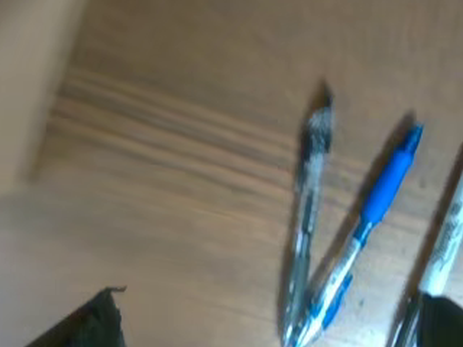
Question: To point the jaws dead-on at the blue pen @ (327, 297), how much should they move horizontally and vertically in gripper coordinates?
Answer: 1.2 inches right and 4.5 inches down.

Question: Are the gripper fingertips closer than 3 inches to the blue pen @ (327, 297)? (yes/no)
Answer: No.

